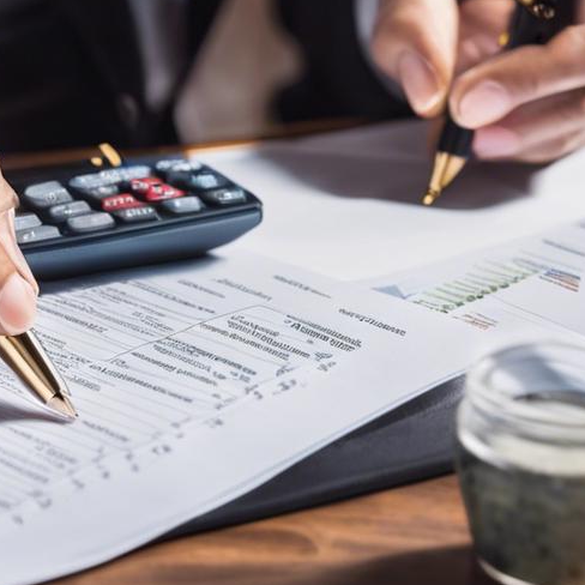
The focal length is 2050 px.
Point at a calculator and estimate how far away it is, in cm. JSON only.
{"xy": [127, 213], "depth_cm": 57.3}
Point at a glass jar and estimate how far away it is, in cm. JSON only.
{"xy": [561, 465], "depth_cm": 40.9}
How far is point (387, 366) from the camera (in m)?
0.499
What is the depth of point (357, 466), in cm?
46.7
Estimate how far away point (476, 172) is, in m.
0.677
